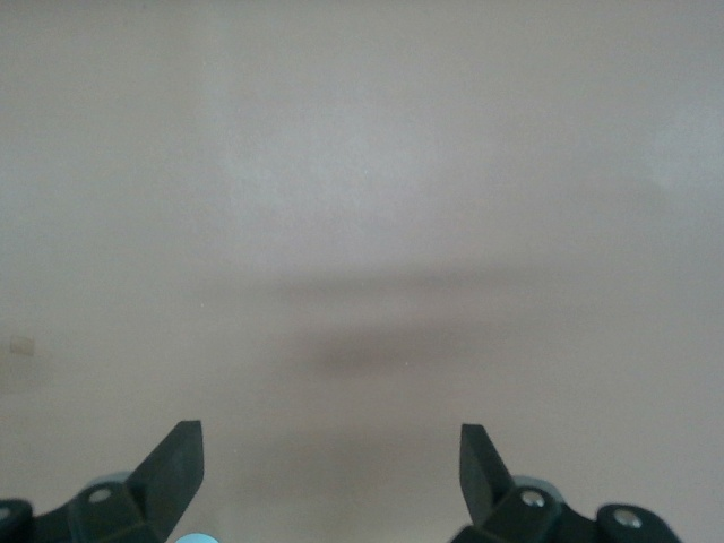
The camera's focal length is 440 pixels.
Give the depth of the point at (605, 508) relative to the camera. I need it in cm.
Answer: 10.2 cm
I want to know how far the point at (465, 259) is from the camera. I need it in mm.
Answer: 554 mm
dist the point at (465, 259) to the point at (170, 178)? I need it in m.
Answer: 0.379 m
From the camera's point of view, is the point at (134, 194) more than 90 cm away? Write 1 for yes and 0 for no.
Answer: 0
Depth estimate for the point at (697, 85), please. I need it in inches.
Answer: 20.9 in
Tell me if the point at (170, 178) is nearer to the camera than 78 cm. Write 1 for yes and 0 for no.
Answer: 1
